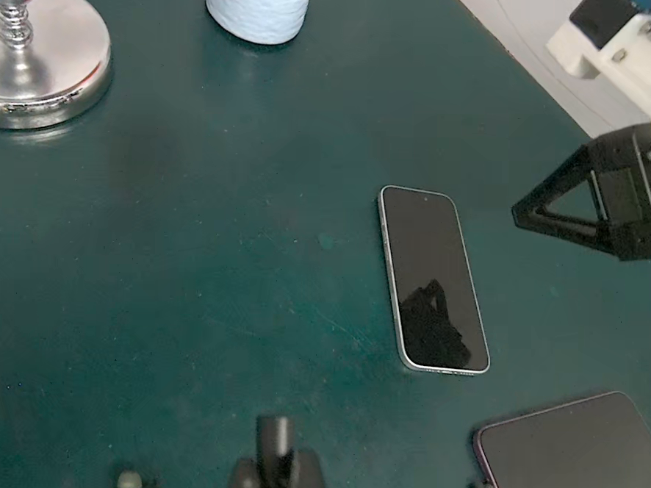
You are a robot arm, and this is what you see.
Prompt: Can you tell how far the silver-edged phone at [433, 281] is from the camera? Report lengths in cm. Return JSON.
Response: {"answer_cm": 39.3}

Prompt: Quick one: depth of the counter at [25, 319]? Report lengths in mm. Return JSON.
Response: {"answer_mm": 300}

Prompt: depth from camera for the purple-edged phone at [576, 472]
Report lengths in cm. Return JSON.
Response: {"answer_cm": 34.1}

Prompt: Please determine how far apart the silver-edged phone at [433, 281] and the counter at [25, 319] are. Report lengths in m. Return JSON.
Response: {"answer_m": 0.294}

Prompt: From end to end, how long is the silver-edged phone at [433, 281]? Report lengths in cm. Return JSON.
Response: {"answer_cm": 15.2}

